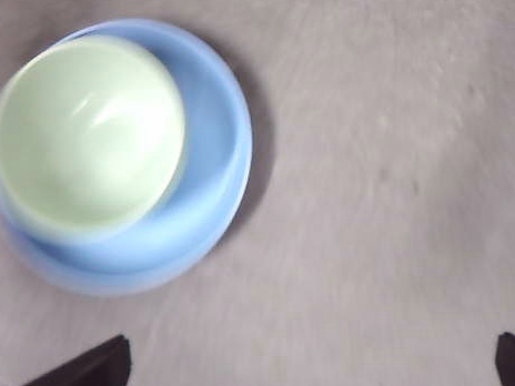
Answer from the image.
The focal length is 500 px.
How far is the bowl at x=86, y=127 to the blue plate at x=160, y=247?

10.5 cm

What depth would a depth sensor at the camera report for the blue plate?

36.0 cm

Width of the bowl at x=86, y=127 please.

13.5 cm

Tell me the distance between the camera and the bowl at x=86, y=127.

36.8 cm

